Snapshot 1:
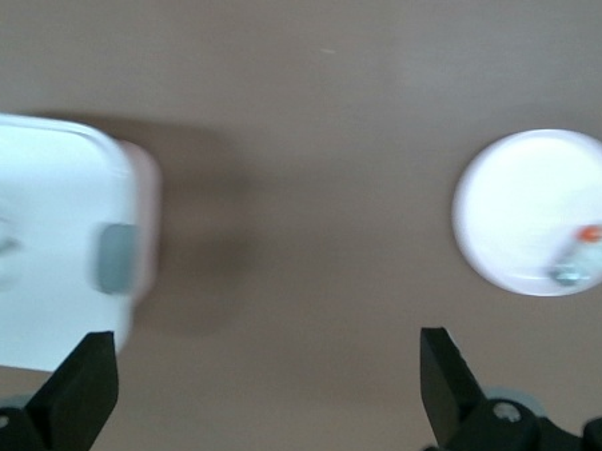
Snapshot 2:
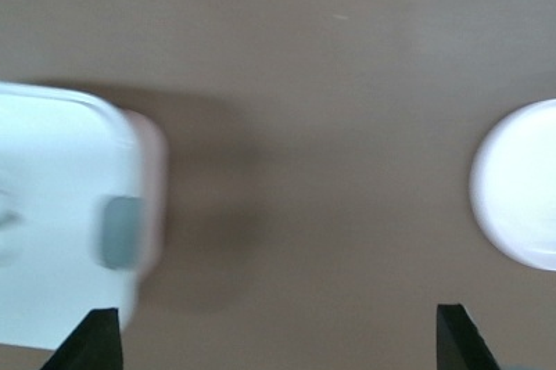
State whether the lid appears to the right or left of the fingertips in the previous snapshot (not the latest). Left
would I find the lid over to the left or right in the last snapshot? Left
